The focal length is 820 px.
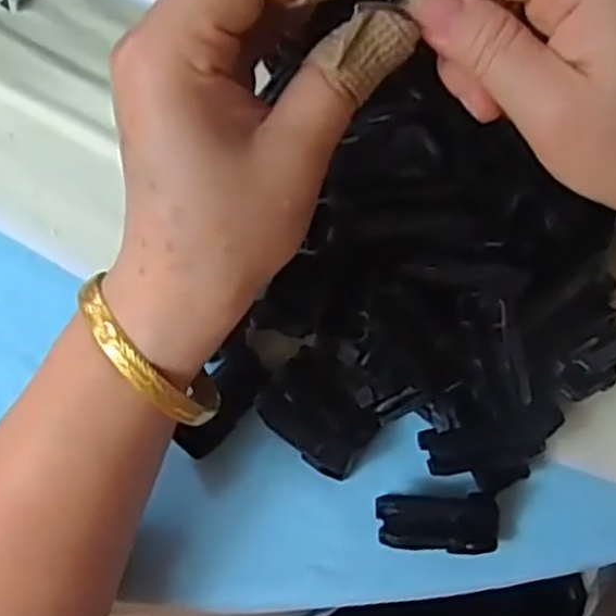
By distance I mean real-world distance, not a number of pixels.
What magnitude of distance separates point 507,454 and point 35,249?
22.4 centimetres

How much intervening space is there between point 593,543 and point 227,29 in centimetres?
23.7

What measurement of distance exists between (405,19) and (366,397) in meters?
0.15

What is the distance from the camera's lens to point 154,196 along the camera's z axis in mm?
226

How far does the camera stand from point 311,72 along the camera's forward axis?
9.05 inches

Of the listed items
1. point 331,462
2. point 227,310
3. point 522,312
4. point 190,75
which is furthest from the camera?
point 331,462

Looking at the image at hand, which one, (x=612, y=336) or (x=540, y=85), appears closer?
(x=540, y=85)

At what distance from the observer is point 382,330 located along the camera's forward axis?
11.20 inches

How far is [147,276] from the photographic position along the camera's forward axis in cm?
23.9

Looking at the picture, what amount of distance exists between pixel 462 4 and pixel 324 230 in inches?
3.75

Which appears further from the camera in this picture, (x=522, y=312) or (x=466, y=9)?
(x=522, y=312)

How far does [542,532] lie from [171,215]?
7.76 inches

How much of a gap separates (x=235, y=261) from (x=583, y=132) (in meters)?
0.10

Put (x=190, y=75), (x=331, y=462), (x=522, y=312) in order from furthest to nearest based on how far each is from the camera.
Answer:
(x=331, y=462) → (x=522, y=312) → (x=190, y=75)

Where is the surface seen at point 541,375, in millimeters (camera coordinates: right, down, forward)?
(89, 26, 304)

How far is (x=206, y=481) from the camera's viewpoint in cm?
33.7

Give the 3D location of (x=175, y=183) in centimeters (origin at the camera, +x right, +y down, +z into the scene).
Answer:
(-3.4, -3.3, 22.3)

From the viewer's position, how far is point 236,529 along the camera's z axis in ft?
1.09

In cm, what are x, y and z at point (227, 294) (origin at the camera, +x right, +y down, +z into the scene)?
(-2.2, -0.4, 23.8)

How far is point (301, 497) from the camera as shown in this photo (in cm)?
33.2

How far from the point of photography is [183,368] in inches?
10.02

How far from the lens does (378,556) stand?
318 millimetres
